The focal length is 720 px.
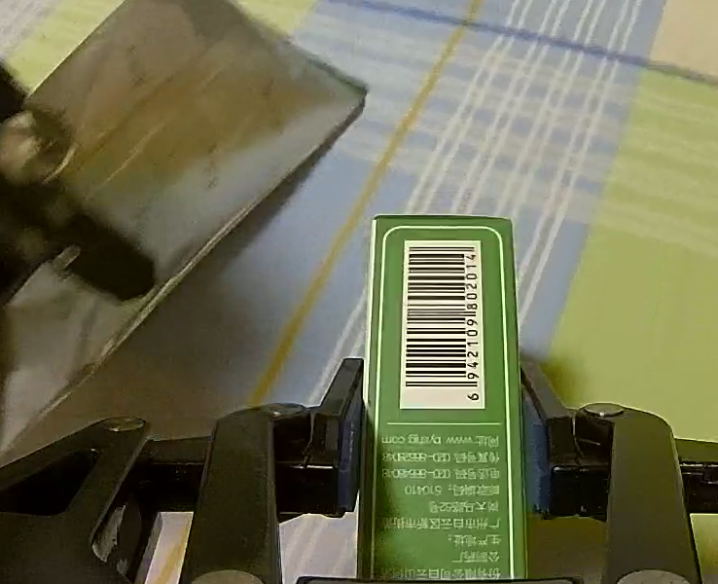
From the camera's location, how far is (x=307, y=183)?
0.807ft

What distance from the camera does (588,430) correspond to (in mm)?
97

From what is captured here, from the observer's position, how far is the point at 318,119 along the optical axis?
0.812 ft

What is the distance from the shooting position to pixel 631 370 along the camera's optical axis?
194 millimetres

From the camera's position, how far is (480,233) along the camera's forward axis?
131 mm

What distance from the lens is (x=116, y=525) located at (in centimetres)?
7.5

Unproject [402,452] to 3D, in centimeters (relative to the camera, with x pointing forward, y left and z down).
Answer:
(11.4, -0.7, 2.6)

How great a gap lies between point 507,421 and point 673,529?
0.049m

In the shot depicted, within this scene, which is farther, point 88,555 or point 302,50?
point 302,50

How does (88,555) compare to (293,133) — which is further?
(293,133)

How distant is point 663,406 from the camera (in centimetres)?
18.7

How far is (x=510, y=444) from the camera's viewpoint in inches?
4.44

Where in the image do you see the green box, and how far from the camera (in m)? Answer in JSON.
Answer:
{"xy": [442, 388], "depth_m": 0.119}

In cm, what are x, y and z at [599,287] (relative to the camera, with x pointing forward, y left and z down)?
(20.8, -7.1, 0.0)

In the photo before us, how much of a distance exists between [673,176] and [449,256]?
128mm

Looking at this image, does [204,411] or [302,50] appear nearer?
[204,411]

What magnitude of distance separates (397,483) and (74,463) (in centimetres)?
5.1

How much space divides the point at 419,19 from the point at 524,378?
193mm
